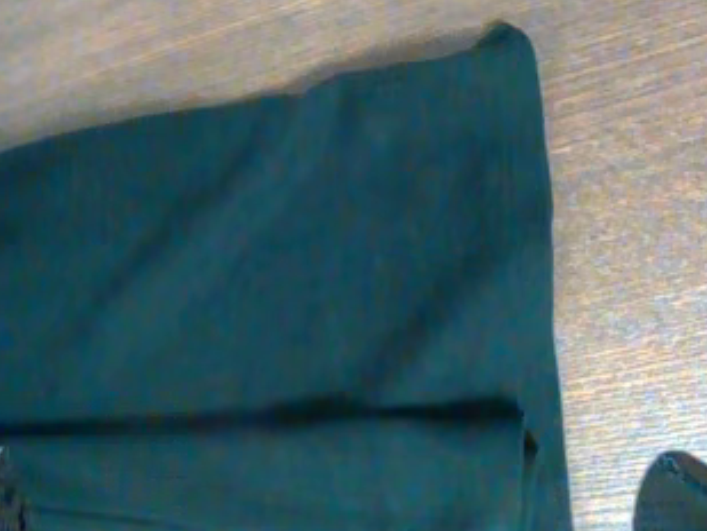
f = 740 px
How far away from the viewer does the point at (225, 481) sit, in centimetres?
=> Its depth is about 34.2 cm.
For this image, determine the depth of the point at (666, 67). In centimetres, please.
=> Maybe 31.7 cm.
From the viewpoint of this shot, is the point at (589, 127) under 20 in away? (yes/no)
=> Yes
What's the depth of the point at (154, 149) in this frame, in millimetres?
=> 365 mm.
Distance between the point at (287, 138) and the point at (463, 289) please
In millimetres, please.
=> I get 109 mm.
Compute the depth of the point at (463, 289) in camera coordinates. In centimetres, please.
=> Approximately 32.4 cm.
